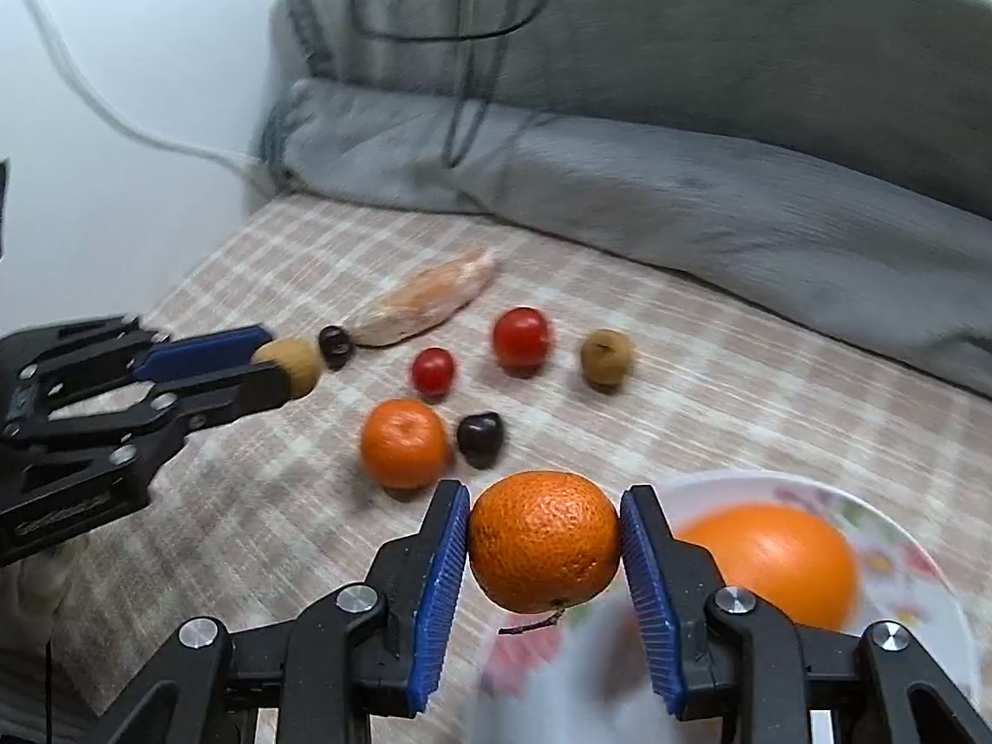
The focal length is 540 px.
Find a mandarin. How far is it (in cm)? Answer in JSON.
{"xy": [544, 543], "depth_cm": 10.5}
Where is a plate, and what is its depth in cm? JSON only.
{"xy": [925, 569], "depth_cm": 14.8}
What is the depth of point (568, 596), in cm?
10.8
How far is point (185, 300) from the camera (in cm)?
37.0
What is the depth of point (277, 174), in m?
0.429
